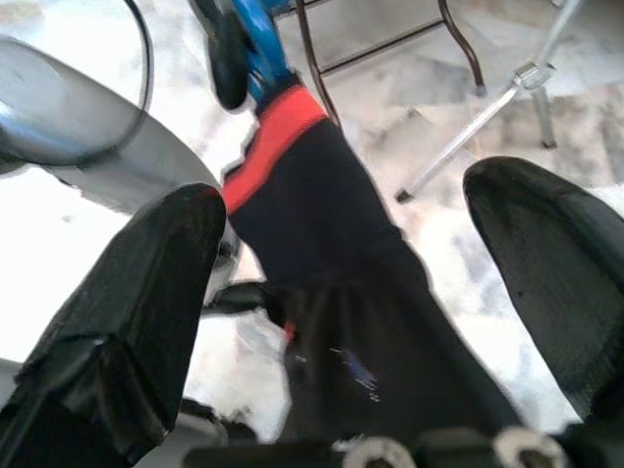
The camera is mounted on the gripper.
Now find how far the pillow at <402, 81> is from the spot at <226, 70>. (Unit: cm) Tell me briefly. There isn't a pillow in this view.
Would you say the spot at <517, 243> or the spot at <618, 337> is farther from the camera? Tell me briefly. It would be the spot at <517, 243>.
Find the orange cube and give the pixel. I can't spot any orange cube.
please estimate depth for the garment at <333, 295>
(Unit: cm) Tell me briefly. That's 21.9 centimeters.
